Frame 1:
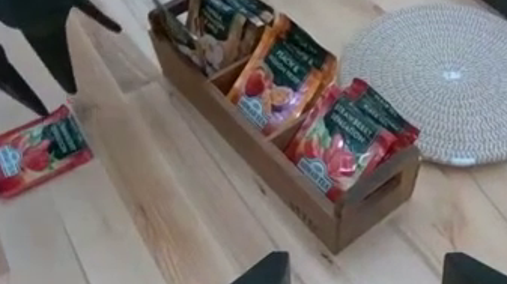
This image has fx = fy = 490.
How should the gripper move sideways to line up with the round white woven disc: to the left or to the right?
right
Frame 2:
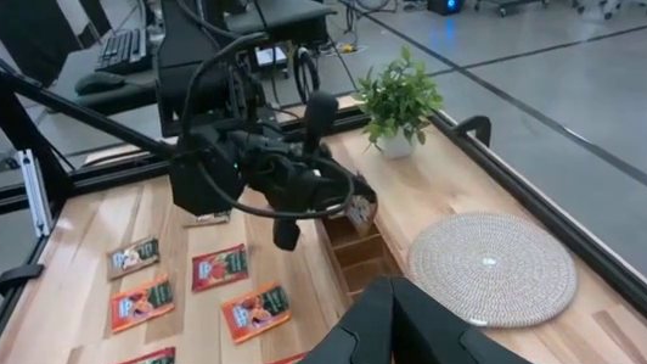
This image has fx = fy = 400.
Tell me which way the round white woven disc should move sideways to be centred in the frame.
left
